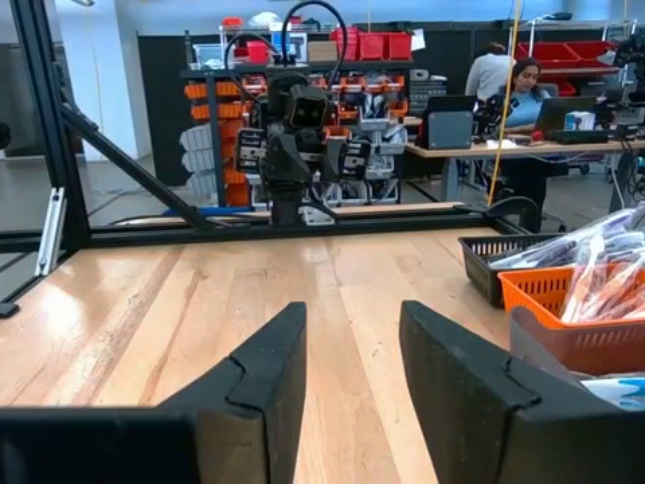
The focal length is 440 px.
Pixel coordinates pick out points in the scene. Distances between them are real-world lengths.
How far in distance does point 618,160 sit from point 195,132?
8.674 ft

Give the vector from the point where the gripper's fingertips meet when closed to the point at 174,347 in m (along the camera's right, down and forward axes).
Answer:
(-0.158, 0.088, 0.324)

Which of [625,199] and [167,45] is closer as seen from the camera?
[625,199]

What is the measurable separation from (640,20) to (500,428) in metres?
5.849

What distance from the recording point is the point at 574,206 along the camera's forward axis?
3551mm

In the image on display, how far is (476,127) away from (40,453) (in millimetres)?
2656

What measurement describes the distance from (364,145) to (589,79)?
5.122 meters

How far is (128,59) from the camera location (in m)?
4.471

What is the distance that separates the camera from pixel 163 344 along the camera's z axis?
1.442 feet

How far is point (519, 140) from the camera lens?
2.500m

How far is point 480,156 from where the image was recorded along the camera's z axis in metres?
2.306

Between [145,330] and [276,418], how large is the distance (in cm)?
45.0

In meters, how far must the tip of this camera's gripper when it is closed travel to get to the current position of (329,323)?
0.373

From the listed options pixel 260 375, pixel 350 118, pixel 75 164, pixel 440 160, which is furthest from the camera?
pixel 440 160

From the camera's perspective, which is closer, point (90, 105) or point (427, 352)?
point (427, 352)

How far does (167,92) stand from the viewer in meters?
4.206

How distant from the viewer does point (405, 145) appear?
2322 millimetres

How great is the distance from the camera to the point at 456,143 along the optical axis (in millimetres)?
2310

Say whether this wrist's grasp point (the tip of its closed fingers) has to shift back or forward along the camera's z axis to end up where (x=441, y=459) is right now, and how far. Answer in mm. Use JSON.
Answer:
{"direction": "back", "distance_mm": 28}

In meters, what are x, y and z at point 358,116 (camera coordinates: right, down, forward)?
(0.186, -0.666, 2.307)

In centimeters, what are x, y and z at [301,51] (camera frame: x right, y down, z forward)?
(-11.0, -98.4, 223.9)

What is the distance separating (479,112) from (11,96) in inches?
196.94

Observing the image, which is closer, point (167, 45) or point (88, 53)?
point (167, 45)

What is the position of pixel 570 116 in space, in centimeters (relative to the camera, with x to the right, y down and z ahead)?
(152.2, -77.3, 269.6)

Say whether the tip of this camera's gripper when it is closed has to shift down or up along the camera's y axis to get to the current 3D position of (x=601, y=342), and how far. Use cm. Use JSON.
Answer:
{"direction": "down", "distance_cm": 6.4}

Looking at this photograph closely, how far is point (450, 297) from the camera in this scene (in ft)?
1.726

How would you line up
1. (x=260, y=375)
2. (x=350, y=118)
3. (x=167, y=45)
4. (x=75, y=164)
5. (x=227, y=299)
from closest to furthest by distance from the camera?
(x=260, y=375), (x=227, y=299), (x=75, y=164), (x=350, y=118), (x=167, y=45)
